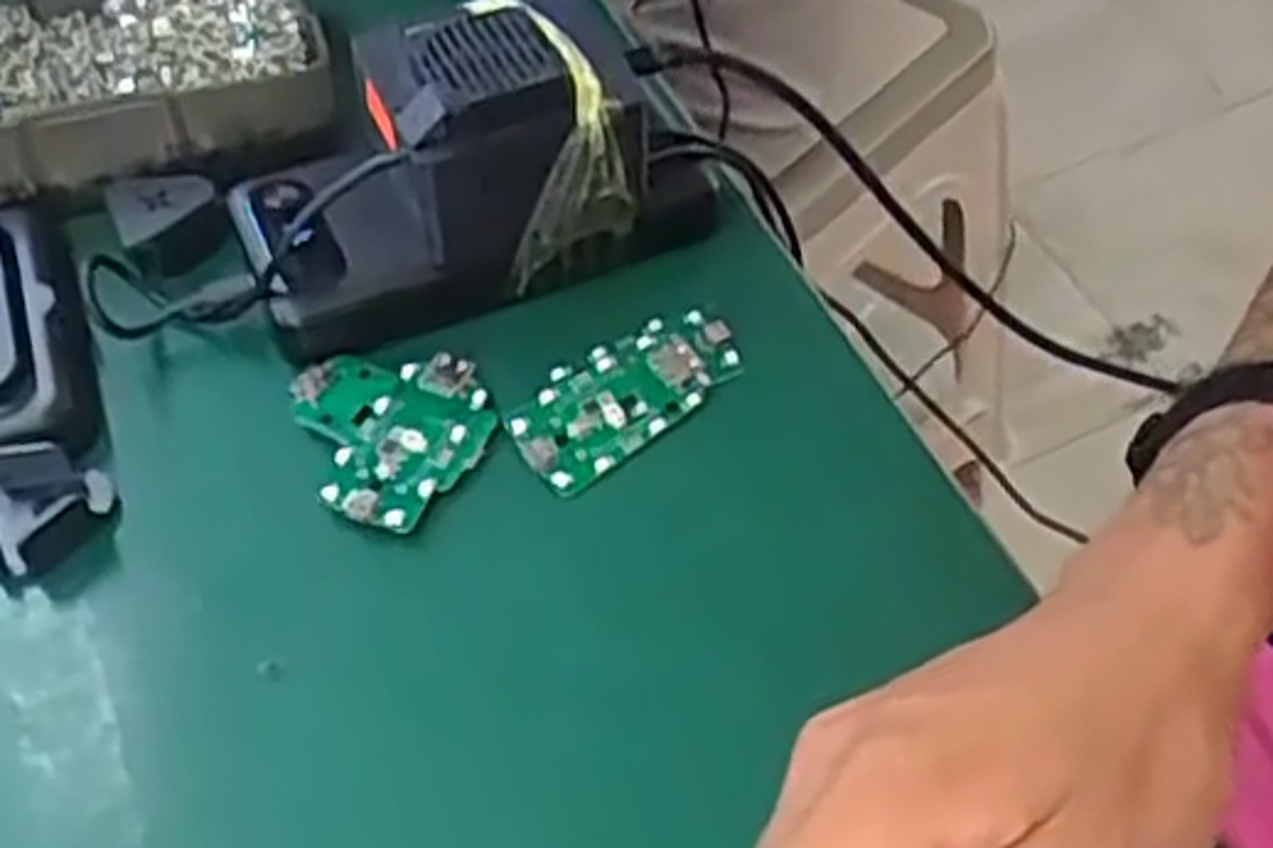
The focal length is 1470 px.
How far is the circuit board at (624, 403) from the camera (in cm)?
46.1
